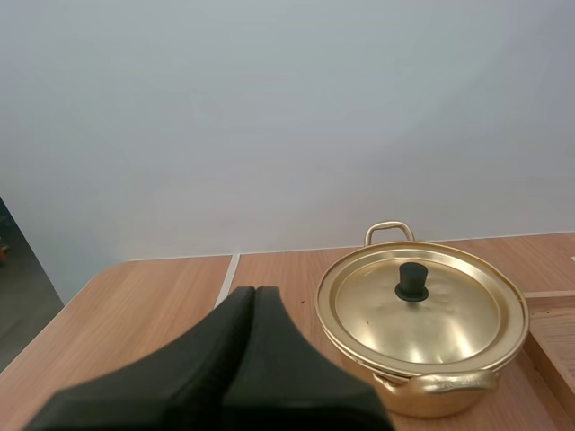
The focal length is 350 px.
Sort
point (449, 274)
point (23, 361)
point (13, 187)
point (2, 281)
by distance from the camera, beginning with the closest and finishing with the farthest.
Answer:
1. point (449, 274)
2. point (23, 361)
3. point (13, 187)
4. point (2, 281)

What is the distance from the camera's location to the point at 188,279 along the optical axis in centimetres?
49.2

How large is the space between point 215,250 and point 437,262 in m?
0.327

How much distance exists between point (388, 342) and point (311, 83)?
30.3 centimetres

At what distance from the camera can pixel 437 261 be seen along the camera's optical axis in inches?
13.80

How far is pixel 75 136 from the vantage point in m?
0.466

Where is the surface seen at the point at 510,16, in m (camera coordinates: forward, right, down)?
(0.375, 0.235, -0.215)

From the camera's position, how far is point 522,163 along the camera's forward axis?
447 mm

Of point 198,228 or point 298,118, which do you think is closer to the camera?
point 298,118

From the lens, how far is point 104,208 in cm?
51.7

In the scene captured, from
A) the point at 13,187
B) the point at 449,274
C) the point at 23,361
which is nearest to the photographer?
the point at 449,274

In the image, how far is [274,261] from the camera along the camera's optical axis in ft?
1.672

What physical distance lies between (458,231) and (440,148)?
129mm

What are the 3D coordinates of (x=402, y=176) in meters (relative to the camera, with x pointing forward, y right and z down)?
(0.466, 0.144, -0.051)

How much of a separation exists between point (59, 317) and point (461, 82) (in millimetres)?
579

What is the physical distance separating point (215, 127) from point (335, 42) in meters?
0.180

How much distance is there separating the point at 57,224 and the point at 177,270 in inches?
8.14

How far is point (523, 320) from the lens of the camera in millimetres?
260

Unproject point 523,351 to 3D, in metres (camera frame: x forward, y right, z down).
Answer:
(0.321, 0.213, 0.128)

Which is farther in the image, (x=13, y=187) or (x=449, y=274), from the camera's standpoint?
(x=13, y=187)

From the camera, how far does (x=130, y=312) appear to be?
44.0 cm

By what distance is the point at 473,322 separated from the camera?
0.873 ft

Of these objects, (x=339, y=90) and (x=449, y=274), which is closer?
(x=449, y=274)
